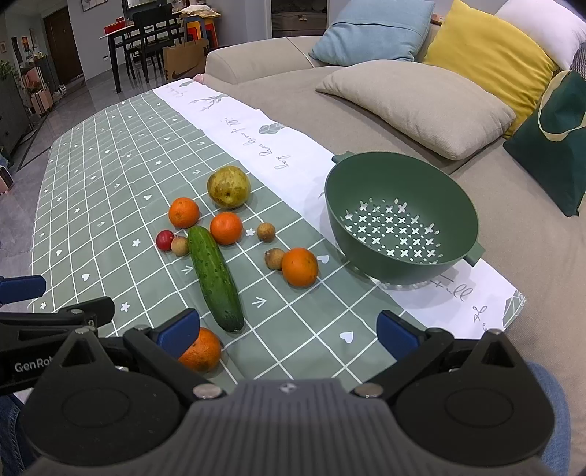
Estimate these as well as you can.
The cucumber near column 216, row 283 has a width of 3.6 cm.
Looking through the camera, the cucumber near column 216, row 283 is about 28.1 cm away.
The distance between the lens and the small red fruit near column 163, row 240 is 33.8 cm.
